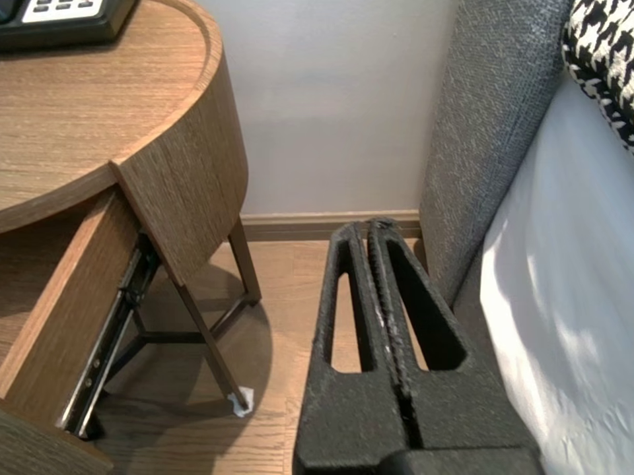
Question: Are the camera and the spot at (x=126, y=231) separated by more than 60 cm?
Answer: No

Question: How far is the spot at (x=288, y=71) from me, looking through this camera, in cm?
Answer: In camera coordinates, the spot at (x=288, y=71) has a depth of 66.7 cm.

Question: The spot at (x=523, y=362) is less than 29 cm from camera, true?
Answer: No

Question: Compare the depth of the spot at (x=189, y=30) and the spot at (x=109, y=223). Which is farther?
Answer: In this photo, of the spot at (x=189, y=30) and the spot at (x=109, y=223), the more distant one is the spot at (x=189, y=30).

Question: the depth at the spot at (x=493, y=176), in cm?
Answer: Relative to the camera, the spot at (x=493, y=176) sits at a depth of 42.4 cm.

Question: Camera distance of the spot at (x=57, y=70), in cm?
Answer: The spot at (x=57, y=70) sits 38.1 cm from the camera.

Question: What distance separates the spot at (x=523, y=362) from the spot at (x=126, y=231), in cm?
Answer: As the crow flies, the spot at (x=523, y=362) to the spot at (x=126, y=231) is 40.9 cm.

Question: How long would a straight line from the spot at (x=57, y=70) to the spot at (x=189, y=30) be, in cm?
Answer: In the real scene, the spot at (x=57, y=70) and the spot at (x=189, y=30) are separated by 12.7 cm, point to point.

